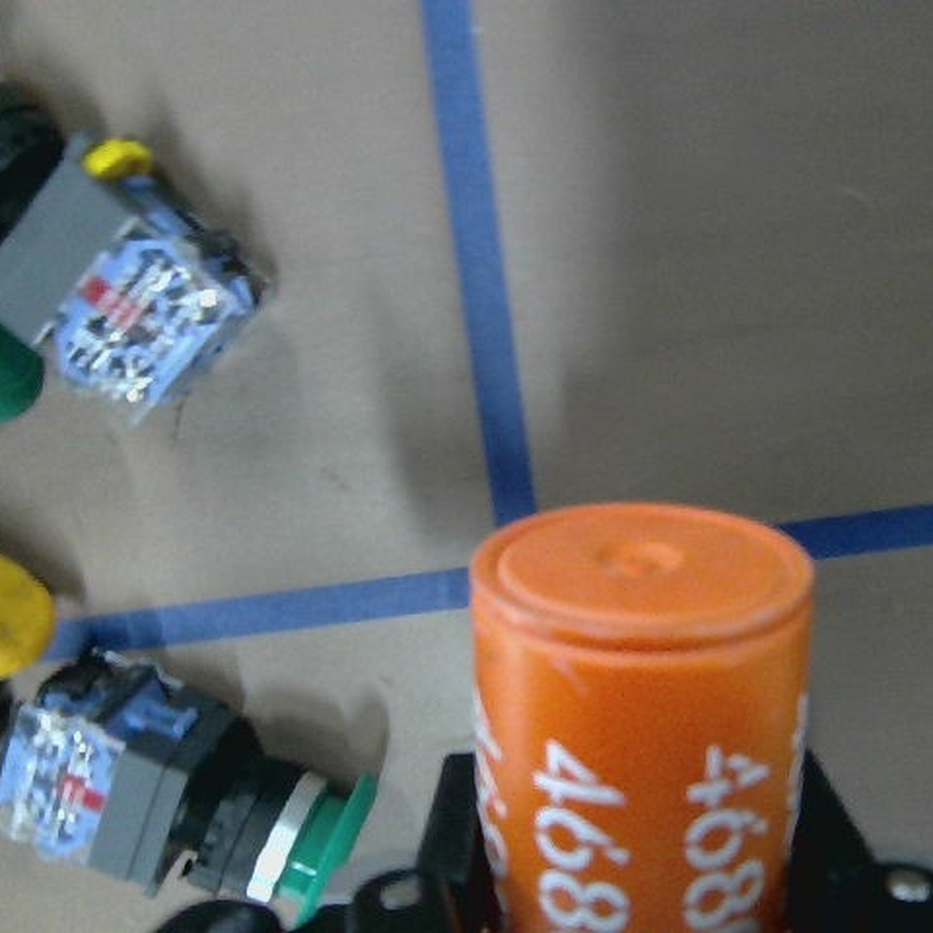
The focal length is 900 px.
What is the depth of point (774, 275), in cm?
19.1
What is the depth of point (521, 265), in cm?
19.0
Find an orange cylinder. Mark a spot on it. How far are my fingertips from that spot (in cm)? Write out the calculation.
Where the fingertips would meet: at (636, 793), depth ~ 16.0 cm
Orange cylinder: at (642, 630), depth ~ 11.1 cm
Ahead = object depth - fingertip depth = 11.1 - 16.0 = -4.9 cm
Right of the fingertips ~ -0.3 cm
Down from the fingertips ~ -3.8 cm
Distance = sqrt(ahead**2 + right**2 + down**2) = sqrt((-4.9)**2 + (-0.3)**2 + (-3.8)**2) = 6.2 cm
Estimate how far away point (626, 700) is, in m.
0.110
